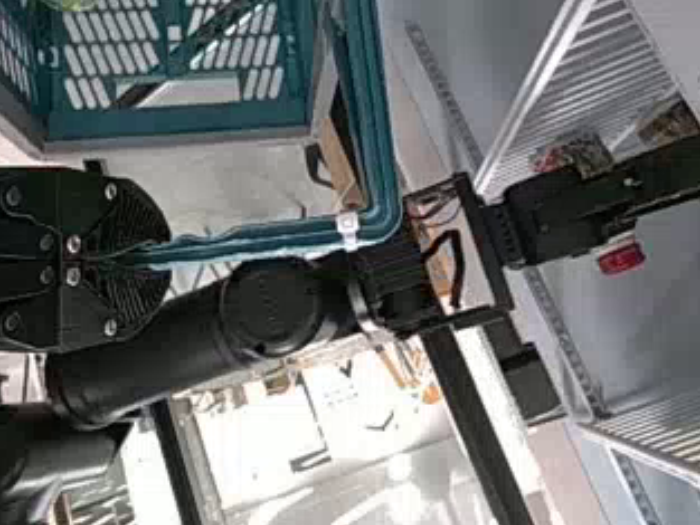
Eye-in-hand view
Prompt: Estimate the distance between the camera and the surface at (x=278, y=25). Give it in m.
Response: 0.335

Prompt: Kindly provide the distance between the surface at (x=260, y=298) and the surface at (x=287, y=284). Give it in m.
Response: 0.020

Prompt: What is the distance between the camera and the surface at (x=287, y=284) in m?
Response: 0.332

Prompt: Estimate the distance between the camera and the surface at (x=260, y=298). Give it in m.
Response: 0.328

